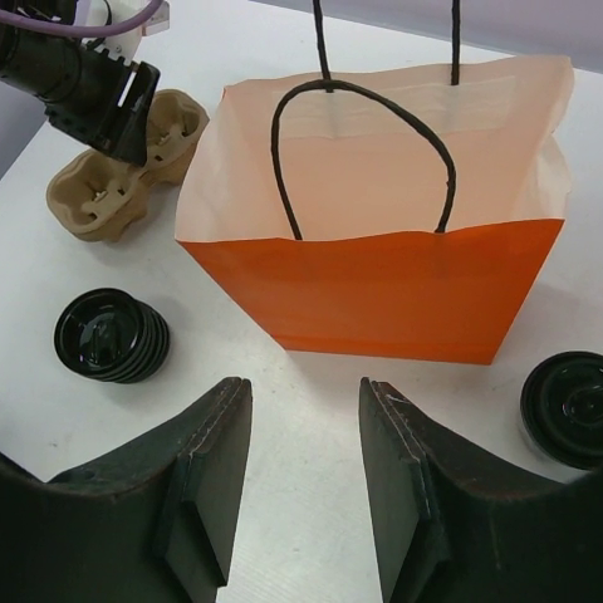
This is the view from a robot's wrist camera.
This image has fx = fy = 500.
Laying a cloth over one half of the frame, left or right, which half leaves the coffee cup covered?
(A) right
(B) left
A
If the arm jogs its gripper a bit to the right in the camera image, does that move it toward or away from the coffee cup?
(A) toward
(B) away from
A
